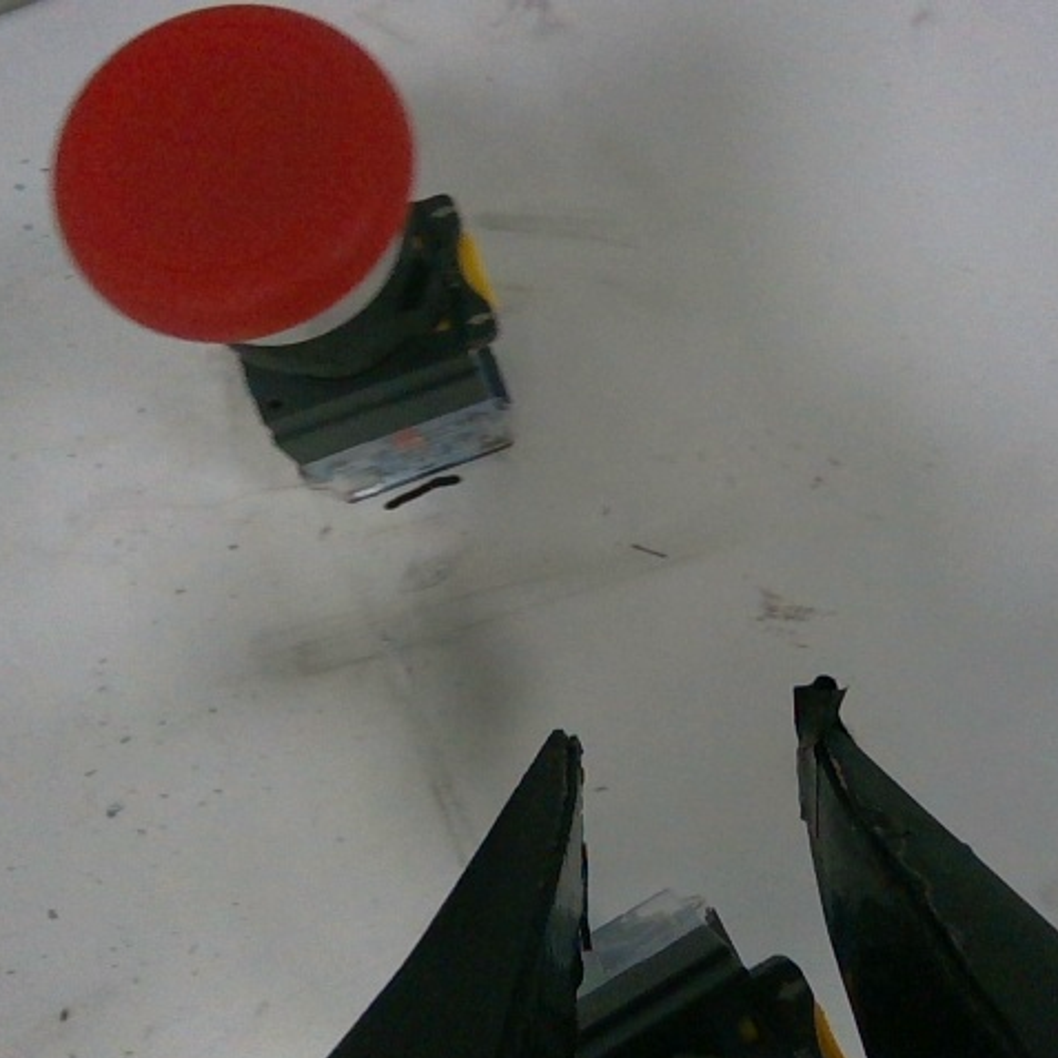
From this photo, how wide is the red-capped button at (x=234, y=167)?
Roughly 4 cm.
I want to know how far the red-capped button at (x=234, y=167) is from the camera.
It's 9 cm away.
